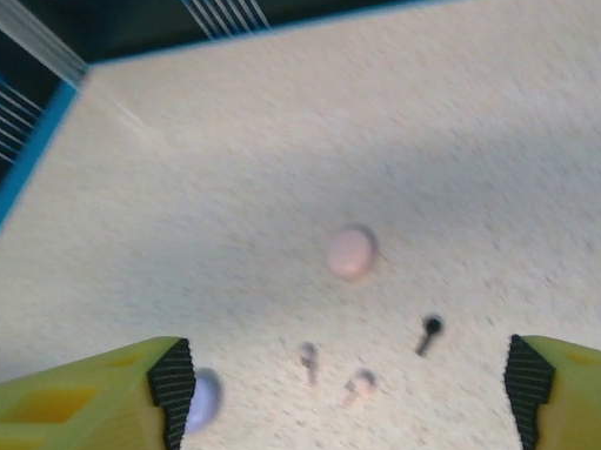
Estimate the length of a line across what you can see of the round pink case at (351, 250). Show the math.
True span ≈ 4.6 cm
Edges: (333, 238), (372, 265)
Span in pixels = sqrt((372 - 333)^2 + (265 - 238)^2) = 47 px
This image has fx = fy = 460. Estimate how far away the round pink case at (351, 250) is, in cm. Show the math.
Depth = focal length * true span / span in pixels = 460 * 4.6 / 47 = 45.0 cm
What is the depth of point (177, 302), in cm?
50.0
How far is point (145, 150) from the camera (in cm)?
65.9
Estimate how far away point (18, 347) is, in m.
0.55
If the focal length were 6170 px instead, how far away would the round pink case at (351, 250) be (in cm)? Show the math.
Depth = focal length * true span / span in pixels = 6170 * 4.6 / 47 = 603.9 cm
